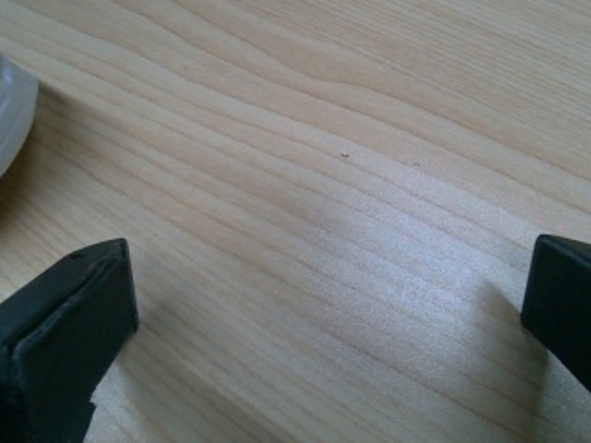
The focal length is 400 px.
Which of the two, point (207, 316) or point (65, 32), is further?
point (65, 32)

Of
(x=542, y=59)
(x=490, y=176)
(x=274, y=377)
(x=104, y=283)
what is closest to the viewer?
(x=104, y=283)

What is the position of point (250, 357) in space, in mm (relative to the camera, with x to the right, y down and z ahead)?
(-11, 32, 93)

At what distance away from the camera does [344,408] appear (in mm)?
89

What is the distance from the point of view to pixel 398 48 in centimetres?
13.7

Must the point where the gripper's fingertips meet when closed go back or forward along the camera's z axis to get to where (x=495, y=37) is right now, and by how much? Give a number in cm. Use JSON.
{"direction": "forward", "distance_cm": 2.8}

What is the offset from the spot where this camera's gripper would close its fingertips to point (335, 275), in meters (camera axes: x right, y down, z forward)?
(0.002, 0.005, -0.010)

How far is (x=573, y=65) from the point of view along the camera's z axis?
13.4cm

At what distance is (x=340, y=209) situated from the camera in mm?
110

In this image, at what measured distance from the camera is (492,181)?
114 millimetres

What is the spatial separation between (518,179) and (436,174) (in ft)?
0.08

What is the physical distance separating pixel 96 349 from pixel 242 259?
4.3cm

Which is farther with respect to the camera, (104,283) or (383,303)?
(383,303)

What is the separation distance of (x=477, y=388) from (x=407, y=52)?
106 mm

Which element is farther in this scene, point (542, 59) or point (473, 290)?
point (542, 59)

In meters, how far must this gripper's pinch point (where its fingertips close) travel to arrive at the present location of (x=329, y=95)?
0.05

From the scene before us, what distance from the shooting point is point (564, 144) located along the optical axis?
12.0 cm

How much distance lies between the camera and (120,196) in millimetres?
112

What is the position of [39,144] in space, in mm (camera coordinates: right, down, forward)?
(-77, -23, 119)

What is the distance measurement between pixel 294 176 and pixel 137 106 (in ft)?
0.18

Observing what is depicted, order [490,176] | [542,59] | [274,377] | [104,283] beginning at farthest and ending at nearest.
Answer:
[542,59] → [490,176] → [274,377] → [104,283]

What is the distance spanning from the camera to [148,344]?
3.71 inches

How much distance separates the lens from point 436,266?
0.10 metres

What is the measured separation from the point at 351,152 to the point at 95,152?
0.08 metres

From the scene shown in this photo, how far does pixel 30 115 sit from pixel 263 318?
78 mm

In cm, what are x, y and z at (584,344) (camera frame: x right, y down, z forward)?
(5.3, 2.2, 7.3)

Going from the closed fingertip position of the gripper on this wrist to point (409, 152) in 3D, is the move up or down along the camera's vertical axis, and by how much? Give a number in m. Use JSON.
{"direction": "up", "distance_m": 0.029}
